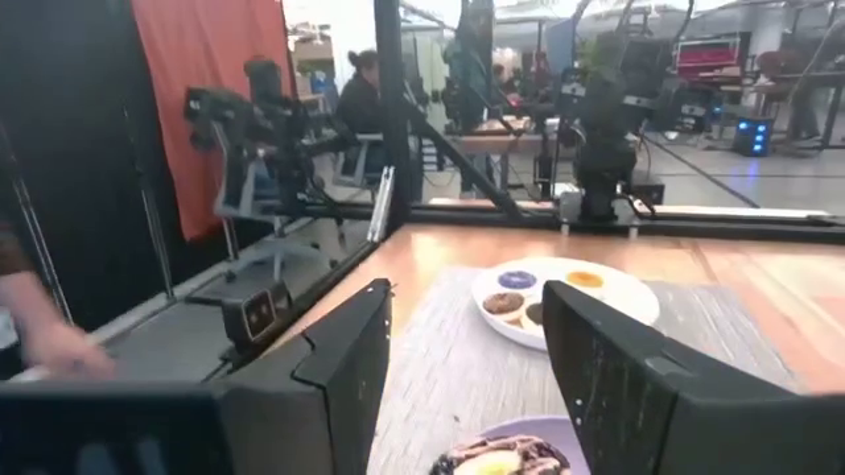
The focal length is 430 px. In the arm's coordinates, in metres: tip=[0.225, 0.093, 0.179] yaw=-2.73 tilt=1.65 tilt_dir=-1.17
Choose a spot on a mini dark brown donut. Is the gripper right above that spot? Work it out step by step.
Mini dark brown donut: pixel (503, 302)
Where the gripper would land: below the picture
Error right in the picture ≈ 0.073 m
Error up in the picture ≈ 0.336 m
Picture right, in the arm's axes = (cos(yaw), sin(yaw)) = (cos(-2.73), sin(-2.73)) = (-0.916, -0.400)
Picture up, in the arm's axes = (-sin(yaw), cos(yaw)) = (0.400, -0.916)
Move = error right * picture right + error up * picture up = 0.073 * (-0.916, -0.400) + 0.336 * (0.400, -0.916) = (0.068, -0.337) m
New position = tip + move = (0.225, 0.093) + (0.068, -0.337) = (0.293, -0.244) m
Length of the move = sqrt(0.068^2 + (-0.337)^2) = 0.344 m
Lined up (within 0.02 m)? 0.344 >= 0.02, so no
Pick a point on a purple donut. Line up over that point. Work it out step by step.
Purple donut: pixel (518, 281)
Where the gripper would land: below the picture
Error right in the picture ≈ 0.100 m
Error up in the picture ≈ 0.389 m
Picture right, in the arm's axes = (cos(yaw), sin(yaw)) = (cos(-2.73), sin(-2.73)) = (-0.916, -0.400)
Picture up, in the arm's axes = (-sin(yaw), cos(yaw)) = (0.400, -0.916)
Move = error right * picture right + error up * picture up = 0.100 * (-0.916, -0.400) + 0.389 * (0.400, -0.916) = (0.064, -0.396) m
New position = tip + move = (0.225, 0.093) + (0.064, -0.396) = (0.289, -0.303) m
Length of the move = sqrt(0.064^2 + (-0.396)^2) = 0.401 m
Already lined up (within 0.02 m)? 0.401 >= 0.02, so no
